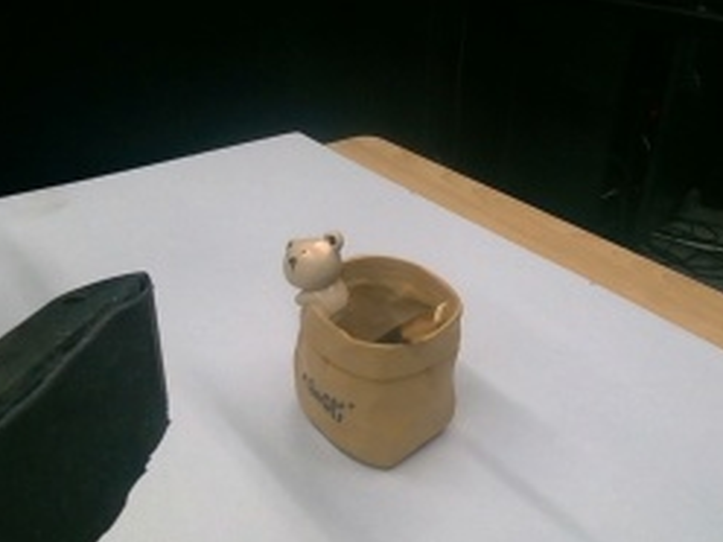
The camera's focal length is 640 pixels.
the pot_width	8 centimeters
depth reading for the pot	28 centimeters
